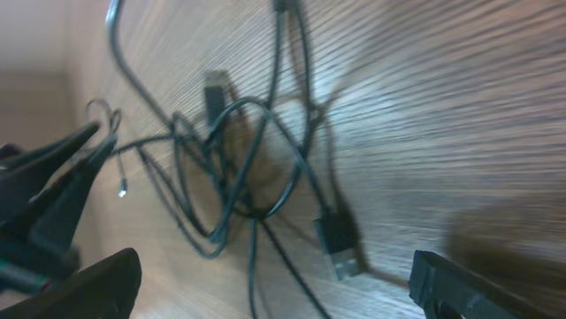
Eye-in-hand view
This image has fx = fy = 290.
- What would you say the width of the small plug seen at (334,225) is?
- 0.015 meters
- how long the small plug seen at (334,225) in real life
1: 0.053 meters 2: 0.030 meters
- 2
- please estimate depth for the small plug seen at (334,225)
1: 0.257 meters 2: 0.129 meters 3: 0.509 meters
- 2
